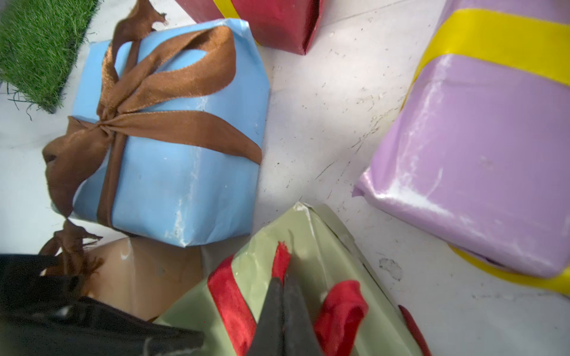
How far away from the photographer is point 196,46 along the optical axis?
120mm

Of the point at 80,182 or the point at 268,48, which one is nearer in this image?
the point at 80,182

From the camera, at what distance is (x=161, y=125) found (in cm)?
11.9

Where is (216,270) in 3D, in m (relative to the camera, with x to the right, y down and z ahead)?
(-0.037, 0.052, 0.115)

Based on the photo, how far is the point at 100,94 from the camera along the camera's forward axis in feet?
0.48

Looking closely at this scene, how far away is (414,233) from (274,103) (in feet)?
0.50

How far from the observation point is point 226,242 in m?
0.19

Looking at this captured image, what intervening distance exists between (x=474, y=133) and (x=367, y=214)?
9.0 centimetres

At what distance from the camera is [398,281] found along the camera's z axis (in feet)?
0.47

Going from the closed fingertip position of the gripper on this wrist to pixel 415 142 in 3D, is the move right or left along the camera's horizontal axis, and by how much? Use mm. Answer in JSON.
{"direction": "right", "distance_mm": 53}

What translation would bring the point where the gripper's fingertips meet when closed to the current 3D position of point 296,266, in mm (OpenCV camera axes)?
(7, -9, 1)

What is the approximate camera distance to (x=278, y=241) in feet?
0.34

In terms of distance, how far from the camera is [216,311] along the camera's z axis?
4.30 inches

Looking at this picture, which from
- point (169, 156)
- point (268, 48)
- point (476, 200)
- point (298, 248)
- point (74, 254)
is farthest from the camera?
point (268, 48)

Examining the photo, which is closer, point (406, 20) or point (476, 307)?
point (476, 307)

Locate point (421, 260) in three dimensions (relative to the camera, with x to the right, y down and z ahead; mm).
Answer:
(98, 57, 139)

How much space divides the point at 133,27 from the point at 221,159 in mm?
96

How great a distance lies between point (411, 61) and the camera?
0.16 meters

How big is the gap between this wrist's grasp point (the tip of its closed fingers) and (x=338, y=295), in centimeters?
2.6

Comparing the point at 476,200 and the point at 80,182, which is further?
the point at 80,182

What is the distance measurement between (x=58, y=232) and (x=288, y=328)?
16.9cm

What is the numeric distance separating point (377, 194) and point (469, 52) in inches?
2.45

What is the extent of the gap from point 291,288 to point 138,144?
12.1cm

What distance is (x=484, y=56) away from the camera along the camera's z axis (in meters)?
0.08

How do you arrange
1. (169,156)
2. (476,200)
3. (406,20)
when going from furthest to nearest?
1. (406,20)
2. (169,156)
3. (476,200)

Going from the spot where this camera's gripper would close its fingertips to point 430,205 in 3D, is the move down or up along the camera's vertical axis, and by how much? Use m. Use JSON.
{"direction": "up", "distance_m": 0.039}

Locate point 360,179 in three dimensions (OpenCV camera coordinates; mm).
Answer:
(35, 2, 87)
